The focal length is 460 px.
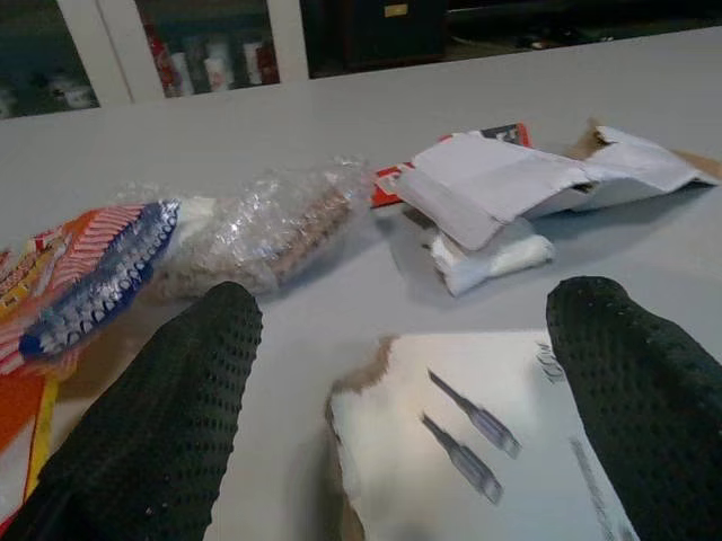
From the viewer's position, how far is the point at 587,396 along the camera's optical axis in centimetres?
8.6

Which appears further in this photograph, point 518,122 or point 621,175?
point 518,122

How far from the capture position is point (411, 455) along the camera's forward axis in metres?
0.152

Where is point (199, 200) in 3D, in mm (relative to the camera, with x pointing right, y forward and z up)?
(-94, 262, 40)

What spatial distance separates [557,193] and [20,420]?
0.270 meters

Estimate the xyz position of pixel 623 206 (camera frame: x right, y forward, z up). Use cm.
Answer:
(17.6, 31.1, 4.3)

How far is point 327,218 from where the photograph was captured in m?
0.263

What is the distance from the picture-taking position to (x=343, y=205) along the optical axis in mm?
262

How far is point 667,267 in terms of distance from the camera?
0.258 metres

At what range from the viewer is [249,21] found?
0.902m

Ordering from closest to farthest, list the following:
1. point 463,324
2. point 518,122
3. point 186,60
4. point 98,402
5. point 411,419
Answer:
1. point 98,402
2. point 411,419
3. point 463,324
4. point 518,122
5. point 186,60

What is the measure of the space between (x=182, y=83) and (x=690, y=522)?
41.75 inches

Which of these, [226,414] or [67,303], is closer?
[226,414]

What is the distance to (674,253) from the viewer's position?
10.54 inches

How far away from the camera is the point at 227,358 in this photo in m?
0.080

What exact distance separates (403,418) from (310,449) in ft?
0.125

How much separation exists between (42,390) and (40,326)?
0.044 meters

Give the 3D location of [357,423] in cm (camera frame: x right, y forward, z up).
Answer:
(-0.2, 16.0, -5.4)

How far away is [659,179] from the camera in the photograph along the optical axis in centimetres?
29.8

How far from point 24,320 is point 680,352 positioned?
208 millimetres

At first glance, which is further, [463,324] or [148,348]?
[463,324]

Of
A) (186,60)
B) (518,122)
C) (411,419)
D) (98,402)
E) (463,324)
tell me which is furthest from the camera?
(186,60)
